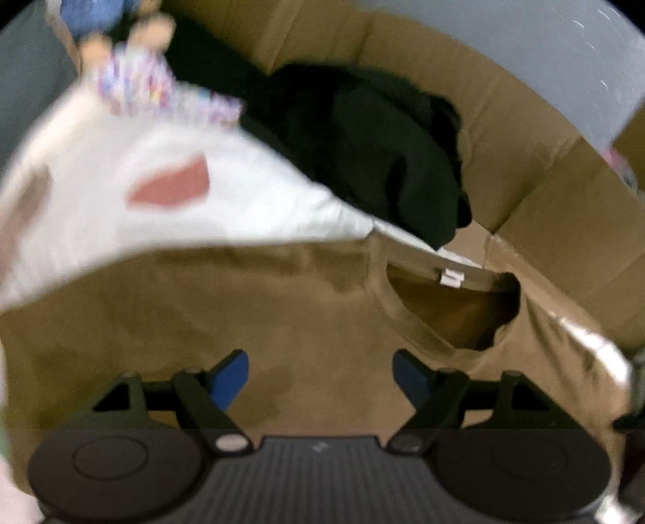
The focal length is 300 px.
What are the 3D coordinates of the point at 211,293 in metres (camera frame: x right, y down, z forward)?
(-0.083, 0.007, 0.217)

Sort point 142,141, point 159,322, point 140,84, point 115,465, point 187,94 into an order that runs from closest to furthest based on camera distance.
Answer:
point 115,465 < point 159,322 < point 142,141 < point 140,84 < point 187,94

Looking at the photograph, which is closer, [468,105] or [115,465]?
[115,465]

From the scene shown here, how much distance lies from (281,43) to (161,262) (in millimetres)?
355

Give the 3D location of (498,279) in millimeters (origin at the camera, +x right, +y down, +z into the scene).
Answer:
(208, -6, 306)

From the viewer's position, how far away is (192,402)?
7.6cm

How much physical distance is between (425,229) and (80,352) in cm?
35.7

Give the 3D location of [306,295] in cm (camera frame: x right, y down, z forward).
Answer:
(-1.1, 0.9, 24.9)

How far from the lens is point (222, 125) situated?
0.296 m

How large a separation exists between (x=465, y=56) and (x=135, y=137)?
38.0cm

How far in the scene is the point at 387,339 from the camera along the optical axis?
0.834 ft

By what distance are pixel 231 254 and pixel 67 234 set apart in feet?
0.514

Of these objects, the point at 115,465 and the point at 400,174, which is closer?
the point at 115,465

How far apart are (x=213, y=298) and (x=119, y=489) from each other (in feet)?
0.610

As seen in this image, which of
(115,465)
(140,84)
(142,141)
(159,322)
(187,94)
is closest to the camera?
(115,465)

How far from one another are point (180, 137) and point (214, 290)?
0.160 meters

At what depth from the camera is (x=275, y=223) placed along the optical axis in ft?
0.889

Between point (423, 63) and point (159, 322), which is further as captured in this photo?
point (423, 63)

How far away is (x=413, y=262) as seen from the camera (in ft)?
0.940

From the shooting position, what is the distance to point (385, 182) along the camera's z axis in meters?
0.298

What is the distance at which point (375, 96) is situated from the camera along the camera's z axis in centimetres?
26.5

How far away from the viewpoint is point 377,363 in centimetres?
24.2

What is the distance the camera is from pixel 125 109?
0.884ft
